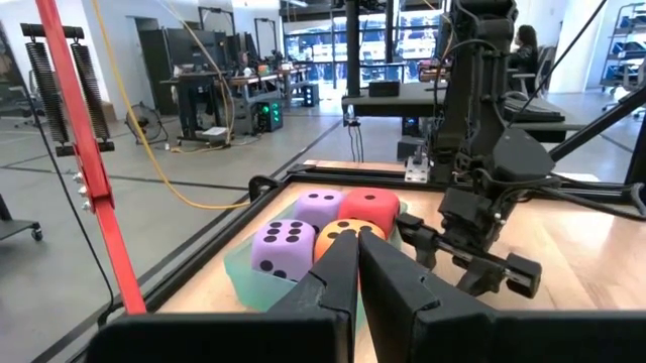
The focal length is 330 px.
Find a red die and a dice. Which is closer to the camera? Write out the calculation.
Red die: at (370, 203), depth: about 46.4 cm
Dice: at (284, 240), depth: about 41.0 cm
Depths: 41.0 < 46.4
Answer: dice
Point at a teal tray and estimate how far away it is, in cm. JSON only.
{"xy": [260, 287], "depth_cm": 38.7}
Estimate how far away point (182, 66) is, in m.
4.164
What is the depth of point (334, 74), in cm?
523.4
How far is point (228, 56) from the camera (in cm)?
454.3
